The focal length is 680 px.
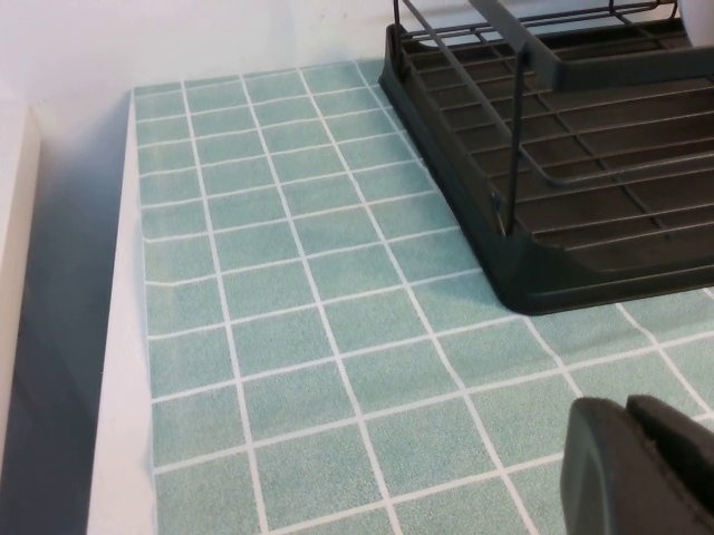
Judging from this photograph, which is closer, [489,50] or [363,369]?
[363,369]

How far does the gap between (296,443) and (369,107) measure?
0.34m

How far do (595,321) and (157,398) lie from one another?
0.744ft

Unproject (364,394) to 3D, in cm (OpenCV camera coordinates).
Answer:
(0.2, 5.8, 32.9)

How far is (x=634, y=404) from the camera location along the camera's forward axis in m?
0.11

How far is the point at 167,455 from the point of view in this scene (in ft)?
1.00

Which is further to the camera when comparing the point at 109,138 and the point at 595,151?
the point at 109,138

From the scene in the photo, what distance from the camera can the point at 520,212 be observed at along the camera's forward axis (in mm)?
417

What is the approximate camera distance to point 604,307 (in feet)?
1.20

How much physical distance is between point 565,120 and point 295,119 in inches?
8.28

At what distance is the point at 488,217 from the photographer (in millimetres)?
388

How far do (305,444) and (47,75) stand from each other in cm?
44.8

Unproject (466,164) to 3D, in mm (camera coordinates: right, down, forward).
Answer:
(67, -69, 424)

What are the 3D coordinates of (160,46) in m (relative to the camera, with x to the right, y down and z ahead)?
(-0.173, -0.198, 0.593)

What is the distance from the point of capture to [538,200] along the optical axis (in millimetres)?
426

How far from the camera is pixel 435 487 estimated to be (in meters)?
0.29

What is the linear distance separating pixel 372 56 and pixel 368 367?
1.260ft

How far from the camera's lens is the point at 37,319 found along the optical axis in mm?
731

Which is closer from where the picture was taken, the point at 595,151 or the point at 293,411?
the point at 293,411

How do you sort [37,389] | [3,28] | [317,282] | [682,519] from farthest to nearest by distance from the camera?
[37,389] > [3,28] > [317,282] > [682,519]

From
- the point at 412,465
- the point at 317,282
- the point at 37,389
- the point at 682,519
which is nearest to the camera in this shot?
the point at 682,519

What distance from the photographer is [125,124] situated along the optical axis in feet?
2.05

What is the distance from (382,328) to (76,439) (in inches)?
25.24
